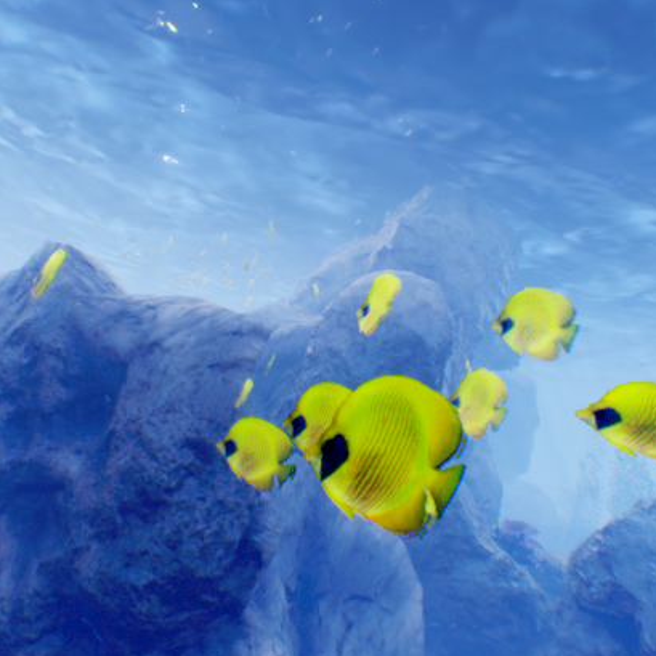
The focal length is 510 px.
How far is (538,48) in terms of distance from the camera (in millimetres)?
9315

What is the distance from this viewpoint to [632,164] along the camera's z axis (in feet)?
41.8

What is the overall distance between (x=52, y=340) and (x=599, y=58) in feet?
34.5

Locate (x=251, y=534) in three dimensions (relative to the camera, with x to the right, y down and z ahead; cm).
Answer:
(-90, 231, 627)

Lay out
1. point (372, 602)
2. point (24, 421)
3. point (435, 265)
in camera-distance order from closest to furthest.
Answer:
1. point (24, 421)
2. point (372, 602)
3. point (435, 265)

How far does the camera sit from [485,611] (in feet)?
34.1

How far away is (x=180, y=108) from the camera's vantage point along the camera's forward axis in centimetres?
1412

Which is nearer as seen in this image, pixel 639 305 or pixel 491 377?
pixel 491 377

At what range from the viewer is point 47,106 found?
15620 millimetres

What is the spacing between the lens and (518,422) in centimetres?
3380

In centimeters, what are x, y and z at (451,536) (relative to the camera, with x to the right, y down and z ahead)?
(233, 387, 1061)

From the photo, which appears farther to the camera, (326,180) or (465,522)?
(326,180)

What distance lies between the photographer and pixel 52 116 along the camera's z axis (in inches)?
641

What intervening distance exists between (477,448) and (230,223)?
14693mm

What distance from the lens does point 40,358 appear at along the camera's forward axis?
6427 millimetres

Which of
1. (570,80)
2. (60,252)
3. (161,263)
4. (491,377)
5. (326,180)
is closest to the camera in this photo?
(491,377)

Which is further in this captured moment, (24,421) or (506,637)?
(506,637)

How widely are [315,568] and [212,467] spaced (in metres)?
4.37

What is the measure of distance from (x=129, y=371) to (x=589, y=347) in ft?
118

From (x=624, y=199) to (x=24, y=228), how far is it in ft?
123

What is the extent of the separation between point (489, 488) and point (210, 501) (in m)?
13.7

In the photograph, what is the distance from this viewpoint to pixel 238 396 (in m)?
6.23

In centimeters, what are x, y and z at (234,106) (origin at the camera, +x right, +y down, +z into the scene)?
(-260, -619, 1346)
